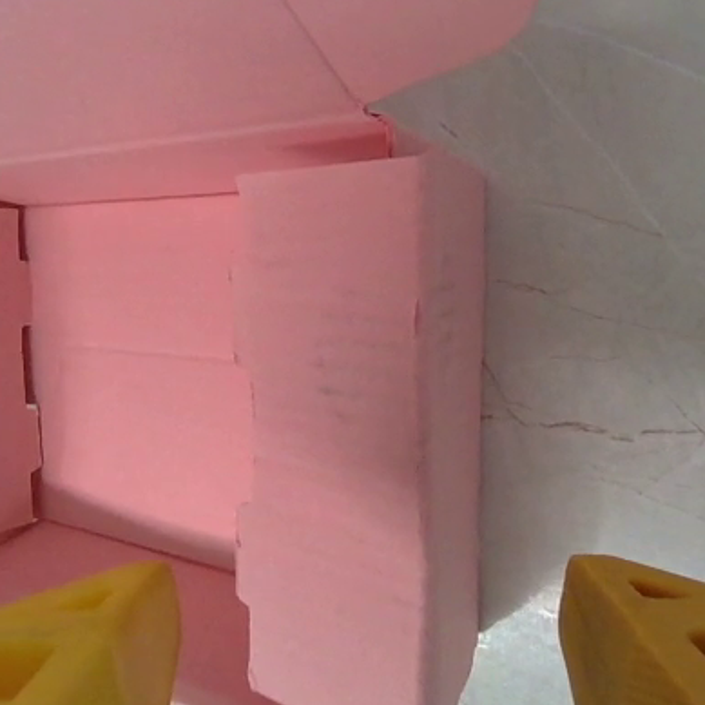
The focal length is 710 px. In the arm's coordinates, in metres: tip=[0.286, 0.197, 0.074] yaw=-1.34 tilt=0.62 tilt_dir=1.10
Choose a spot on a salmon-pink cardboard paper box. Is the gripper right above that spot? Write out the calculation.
Salmon-pink cardboard paper box: at (185, 283)
Where the gripper would land: (436, 541)
Gap right in the image ~ -0.087 m
Gap up in the image ~ 0.041 m
Image right, in the arm's axes = (cos(yaw), sin(yaw)) = (cos(-1.34), sin(-1.34)) = (0.229, -0.973)
Image up, in the arm's axes = (-sin(yaw), cos(yaw)) = (0.973, 0.229)
Move = gap right * image right + gap up * image up = -0.087 * (0.229, -0.973) + 0.041 * (0.973, 0.229) = (0.020, 0.094) m
New position = tip + move = (0.286, 0.197) + (0.020, 0.094) = (0.306, 0.291) m
Distance to move = sqrt(0.020**2 + 0.094**2) = 0.096 m
Lined up (within 0.02 m)? 0.096 >= 0.02, so no
